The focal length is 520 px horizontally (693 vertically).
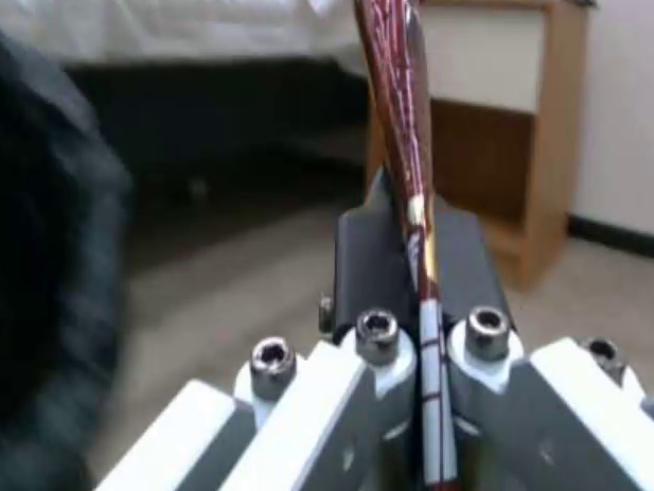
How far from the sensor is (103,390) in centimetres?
20.4

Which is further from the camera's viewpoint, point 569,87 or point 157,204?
point 157,204

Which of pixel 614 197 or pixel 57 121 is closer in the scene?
pixel 57 121

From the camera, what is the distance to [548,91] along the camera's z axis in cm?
98.3

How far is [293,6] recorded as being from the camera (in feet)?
3.152

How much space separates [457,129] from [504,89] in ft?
1.315

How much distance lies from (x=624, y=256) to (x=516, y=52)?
528 mm

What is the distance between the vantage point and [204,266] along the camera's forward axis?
1084mm

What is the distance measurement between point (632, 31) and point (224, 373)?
1.090 m

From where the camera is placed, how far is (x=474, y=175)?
136.7 centimetres

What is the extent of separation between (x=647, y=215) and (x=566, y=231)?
188mm

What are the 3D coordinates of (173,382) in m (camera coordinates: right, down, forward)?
(-0.216, 0.143, 0.752)

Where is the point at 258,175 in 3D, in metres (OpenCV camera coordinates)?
(-0.220, -0.173, 1.677)

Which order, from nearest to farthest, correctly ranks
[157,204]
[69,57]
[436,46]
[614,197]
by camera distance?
[69,57]
[436,46]
[614,197]
[157,204]

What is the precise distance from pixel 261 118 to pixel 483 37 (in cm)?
46.2

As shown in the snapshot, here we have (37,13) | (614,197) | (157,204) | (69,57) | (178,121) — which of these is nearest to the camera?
(37,13)

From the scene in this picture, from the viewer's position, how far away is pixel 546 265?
3.725 feet

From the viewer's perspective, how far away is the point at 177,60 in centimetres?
85.6

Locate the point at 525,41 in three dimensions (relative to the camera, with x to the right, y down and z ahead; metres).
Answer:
(0.377, -0.290, 0.944)

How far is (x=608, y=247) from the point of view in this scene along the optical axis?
126.0 centimetres

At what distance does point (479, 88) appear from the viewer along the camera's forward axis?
3.318 ft

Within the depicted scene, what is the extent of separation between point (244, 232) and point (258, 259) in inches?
5.77
